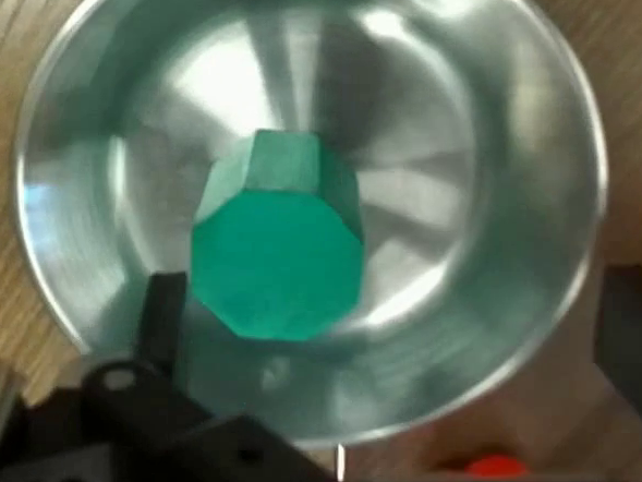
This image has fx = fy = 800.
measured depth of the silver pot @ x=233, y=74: 7.7 inches.
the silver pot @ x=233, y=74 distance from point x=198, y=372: 3.4 inches.
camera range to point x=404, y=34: 7.5 inches.
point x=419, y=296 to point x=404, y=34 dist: 2.9 inches.
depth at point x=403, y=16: 7.3 inches.
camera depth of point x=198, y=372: 8.9 inches.
